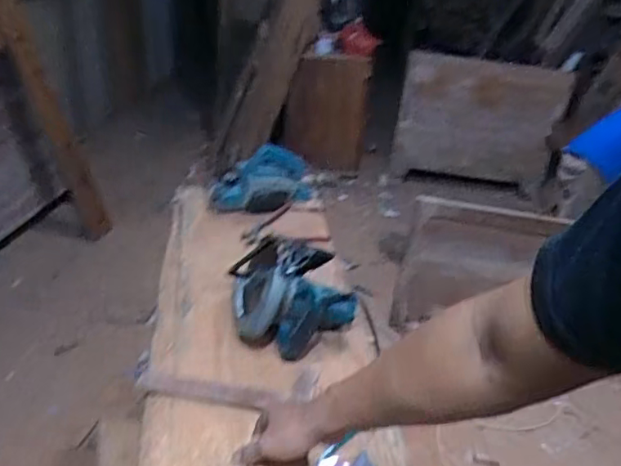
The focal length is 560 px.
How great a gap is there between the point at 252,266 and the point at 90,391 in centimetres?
135.0

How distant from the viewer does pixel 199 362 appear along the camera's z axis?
1.043 meters

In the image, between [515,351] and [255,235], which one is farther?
[255,235]

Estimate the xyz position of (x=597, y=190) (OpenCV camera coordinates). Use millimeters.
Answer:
(1115, -163, 2168)

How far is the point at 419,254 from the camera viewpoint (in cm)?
213.0

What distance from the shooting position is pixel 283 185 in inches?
59.71

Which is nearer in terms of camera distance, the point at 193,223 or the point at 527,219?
the point at 193,223

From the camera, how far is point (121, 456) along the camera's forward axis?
115.1cm

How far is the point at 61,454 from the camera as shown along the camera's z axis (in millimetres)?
1614

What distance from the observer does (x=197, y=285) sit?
1.192m

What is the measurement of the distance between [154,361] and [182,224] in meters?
0.477

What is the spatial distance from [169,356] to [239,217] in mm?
537

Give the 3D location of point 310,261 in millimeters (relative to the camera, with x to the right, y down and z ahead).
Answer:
(1, 52, 1028)

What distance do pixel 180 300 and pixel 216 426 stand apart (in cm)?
34.3

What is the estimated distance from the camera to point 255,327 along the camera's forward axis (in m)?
1.028

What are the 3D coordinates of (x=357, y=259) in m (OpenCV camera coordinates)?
(0.248, 0.140, 2.954)

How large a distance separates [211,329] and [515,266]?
1482 mm

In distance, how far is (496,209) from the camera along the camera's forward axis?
208.2 cm

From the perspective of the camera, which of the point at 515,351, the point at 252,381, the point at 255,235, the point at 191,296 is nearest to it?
the point at 515,351

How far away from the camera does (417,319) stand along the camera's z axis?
235.8 centimetres

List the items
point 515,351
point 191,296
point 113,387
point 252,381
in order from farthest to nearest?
point 113,387
point 191,296
point 252,381
point 515,351

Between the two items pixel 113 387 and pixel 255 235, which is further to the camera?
pixel 113 387

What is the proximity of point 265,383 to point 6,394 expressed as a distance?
1474 mm
